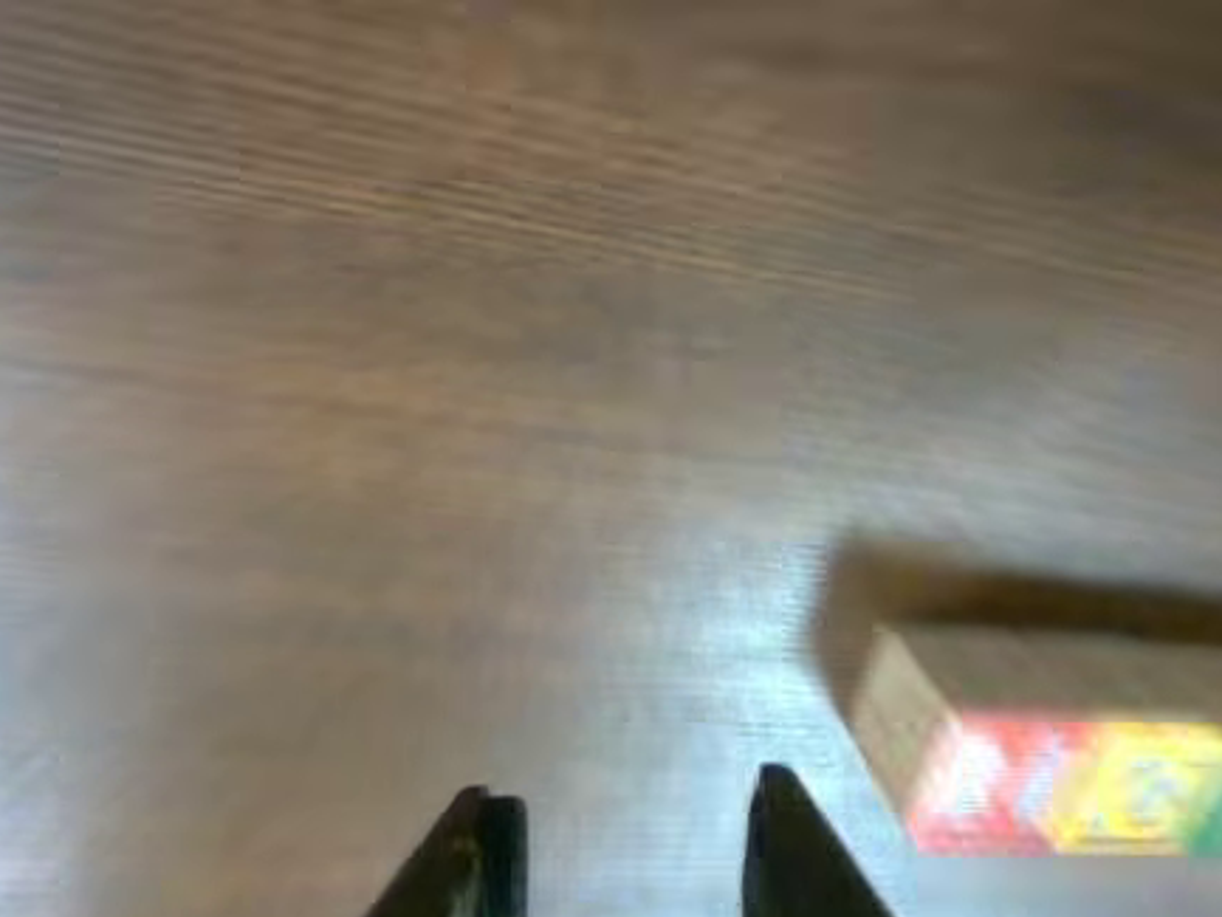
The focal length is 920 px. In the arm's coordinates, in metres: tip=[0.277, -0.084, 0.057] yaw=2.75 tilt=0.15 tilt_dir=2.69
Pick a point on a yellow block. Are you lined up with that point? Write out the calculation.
Yellow block: at (1130, 808)
Spot straight below the gripper: (537, 522)
Gap right in the image ≈ 0.109 m
Gap up in the image ≈ -0.055 m
Image right, in the arm's axes = (cos(yaw), sin(yaw)) = (cos(2.75), sin(2.75)) = (-0.924, 0.382)
Image up, in the arm's axes = (-sin(yaw), cos(yaw)) = (-0.382, -0.924)
Move = gap right × image right + gap up × image up = 0.109 × (-0.924, 0.382) + (-0.055) × (-0.382, -0.924) = (-0.080, 0.092) m
Target = tip + move = (0.277, -0.084) + (-0.080, 0.092) = (0.197, 0.008) m
Distance to move = √((-0.080)² + 0.092²) = 0.122 m
Lined up (within 0.02 m)? 0.122 ≥ 0.02, so no
